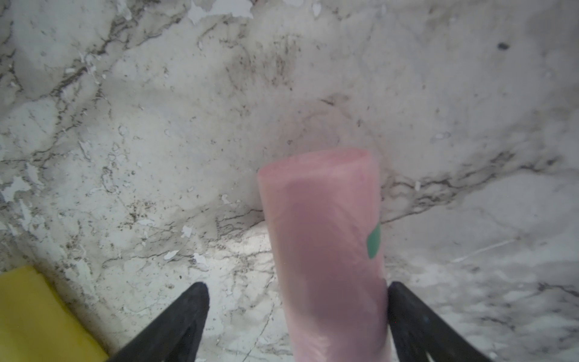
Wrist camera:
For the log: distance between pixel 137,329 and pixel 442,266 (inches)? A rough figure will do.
The distance is about 9 inches.
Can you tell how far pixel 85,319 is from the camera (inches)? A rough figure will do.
Estimated at 6 inches.
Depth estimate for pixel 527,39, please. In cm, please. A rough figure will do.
It's roughly 9 centimetres from the lens.
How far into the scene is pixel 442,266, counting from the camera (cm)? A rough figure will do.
That's 12 centimetres.
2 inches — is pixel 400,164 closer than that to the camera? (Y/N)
N
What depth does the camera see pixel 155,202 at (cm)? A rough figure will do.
Roughly 13 centimetres from the viewpoint.
